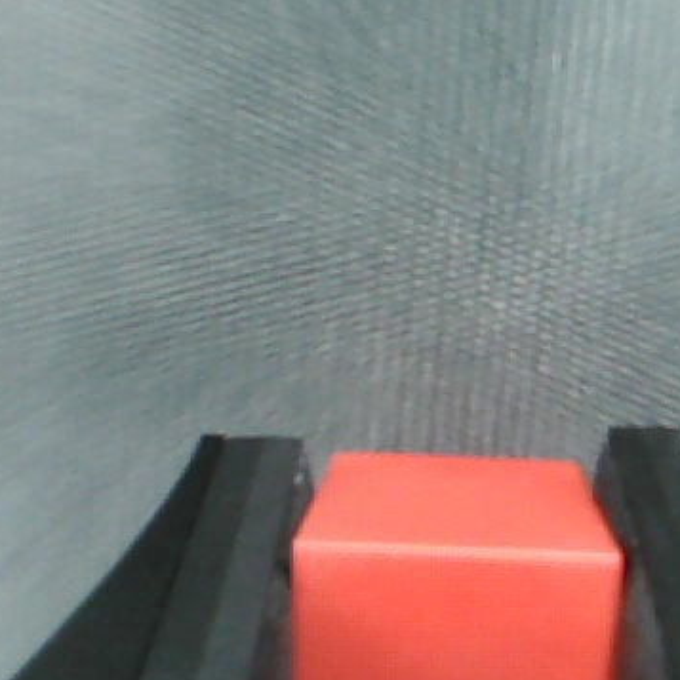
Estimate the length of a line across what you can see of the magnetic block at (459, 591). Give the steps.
Real size: about 3.1 cm
Edge pixels: (294, 591), (620, 591)
Size in the image = 620 - 294 = 326 px
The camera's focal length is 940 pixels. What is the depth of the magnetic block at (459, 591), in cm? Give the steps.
Depth = focal length * real size / size in the image = 940 * 3.1 / 326 = 8.9 cm
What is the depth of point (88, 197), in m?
0.13
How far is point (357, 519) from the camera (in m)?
0.10
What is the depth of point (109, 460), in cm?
13.2
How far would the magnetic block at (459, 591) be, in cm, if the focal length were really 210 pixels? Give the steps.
Depth = focal length * real size / size in the image = 210 * 3.1 / 326 = 2.0 cm
